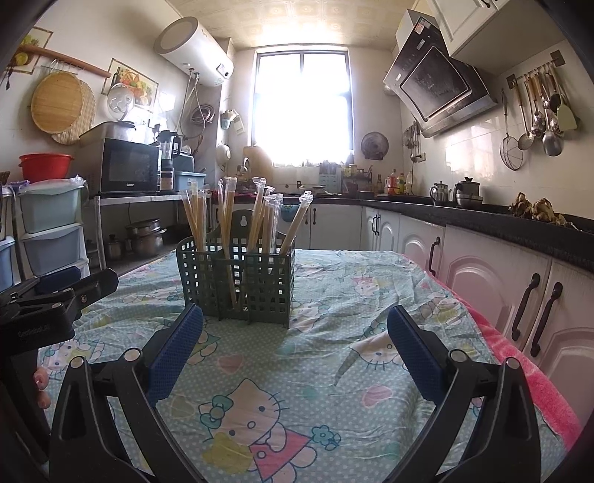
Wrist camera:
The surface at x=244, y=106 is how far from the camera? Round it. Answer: Approx. 2.2m.
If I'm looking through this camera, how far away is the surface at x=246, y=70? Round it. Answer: Approx. 2.1m.
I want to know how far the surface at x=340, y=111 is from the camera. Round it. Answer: Approx. 2.2m.
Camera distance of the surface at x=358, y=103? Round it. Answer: Approx. 2.1m.
